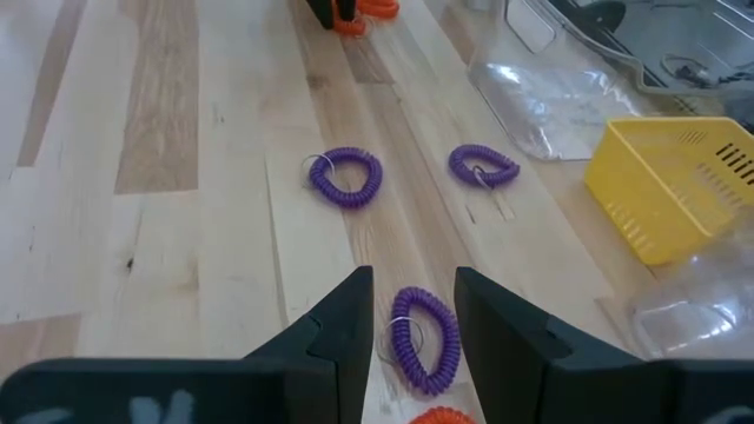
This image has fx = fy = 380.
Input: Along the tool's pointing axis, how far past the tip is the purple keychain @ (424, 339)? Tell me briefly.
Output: 0.08 m ahead.
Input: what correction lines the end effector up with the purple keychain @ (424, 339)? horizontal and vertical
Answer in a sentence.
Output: Move 0.01 m right and 0.08 m down to align with the purple keychain @ (424, 339).
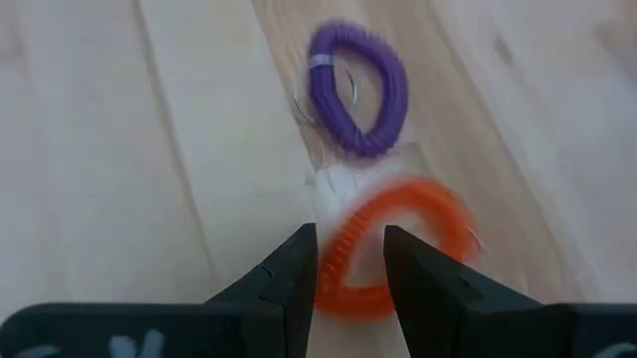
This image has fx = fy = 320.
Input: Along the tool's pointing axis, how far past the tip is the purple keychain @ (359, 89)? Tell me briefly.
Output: 0.04 m ahead.
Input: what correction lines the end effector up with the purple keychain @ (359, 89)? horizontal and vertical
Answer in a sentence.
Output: Move 0.00 m right and 0.04 m up to align with the purple keychain @ (359, 89).
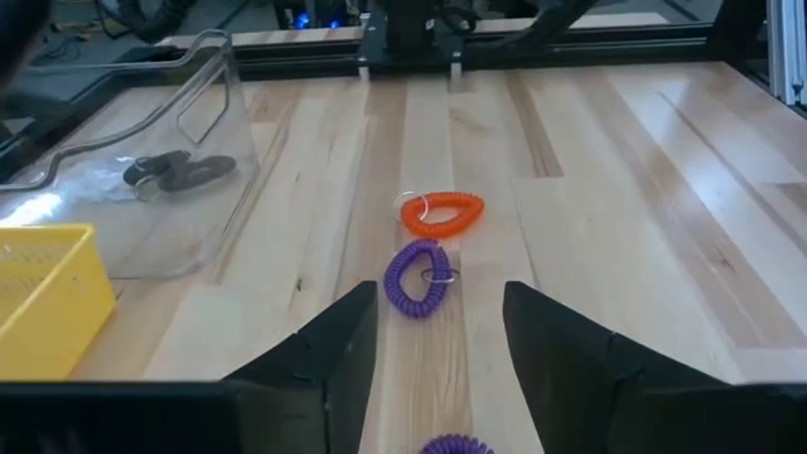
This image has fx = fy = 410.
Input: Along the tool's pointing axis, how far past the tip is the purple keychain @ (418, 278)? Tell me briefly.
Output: 0.14 m ahead.
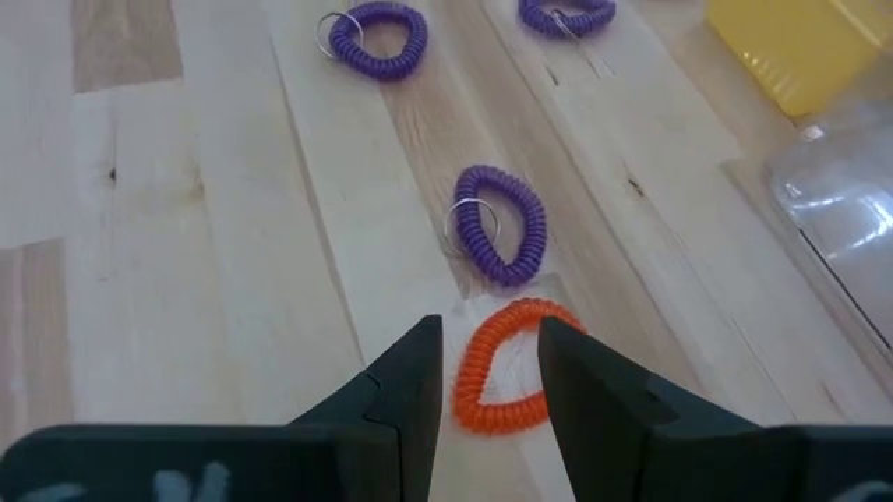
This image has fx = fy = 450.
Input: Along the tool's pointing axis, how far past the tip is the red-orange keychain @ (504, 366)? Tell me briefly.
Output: 0.05 m ahead.
